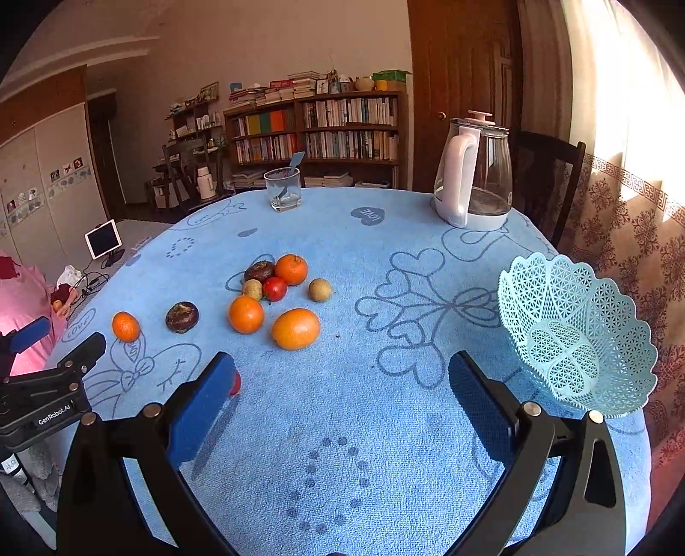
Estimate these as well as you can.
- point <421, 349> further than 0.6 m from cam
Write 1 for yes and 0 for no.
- 0
